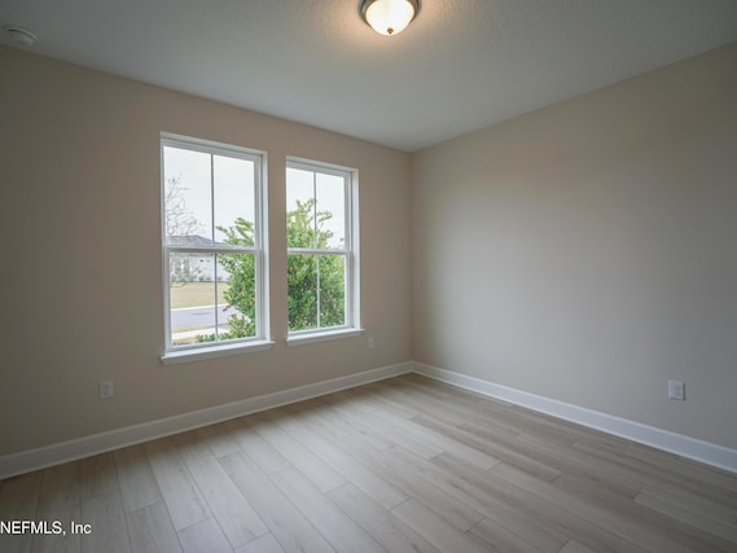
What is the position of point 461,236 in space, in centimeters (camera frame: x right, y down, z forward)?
(100, -43, 382)

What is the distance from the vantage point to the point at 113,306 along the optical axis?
97.4 inches

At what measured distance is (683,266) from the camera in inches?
95.6

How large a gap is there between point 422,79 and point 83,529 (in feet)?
11.0

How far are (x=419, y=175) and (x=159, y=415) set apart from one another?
3.56 m

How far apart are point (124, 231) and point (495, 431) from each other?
316 cm

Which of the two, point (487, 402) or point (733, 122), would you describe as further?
point (487, 402)

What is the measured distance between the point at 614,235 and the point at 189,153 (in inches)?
136

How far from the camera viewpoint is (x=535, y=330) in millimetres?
3226

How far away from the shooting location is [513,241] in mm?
3380

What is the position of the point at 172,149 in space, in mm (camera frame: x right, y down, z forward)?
(-1587, -1029, 2834)

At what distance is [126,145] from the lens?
8.26 feet

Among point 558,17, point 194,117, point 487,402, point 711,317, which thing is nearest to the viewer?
point 558,17

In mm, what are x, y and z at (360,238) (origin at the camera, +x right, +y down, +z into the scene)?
(-89, -417, 3907)

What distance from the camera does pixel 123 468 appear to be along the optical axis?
7.28 feet

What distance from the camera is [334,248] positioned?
3.83 metres

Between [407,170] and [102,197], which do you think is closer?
[102,197]

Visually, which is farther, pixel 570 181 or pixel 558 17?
pixel 570 181

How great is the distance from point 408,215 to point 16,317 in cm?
365

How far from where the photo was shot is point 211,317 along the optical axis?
118 inches

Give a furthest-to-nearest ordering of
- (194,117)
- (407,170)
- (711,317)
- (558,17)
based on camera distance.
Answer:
(407,170) > (194,117) > (711,317) > (558,17)

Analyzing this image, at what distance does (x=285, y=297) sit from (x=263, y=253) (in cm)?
46

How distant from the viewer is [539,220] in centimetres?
319
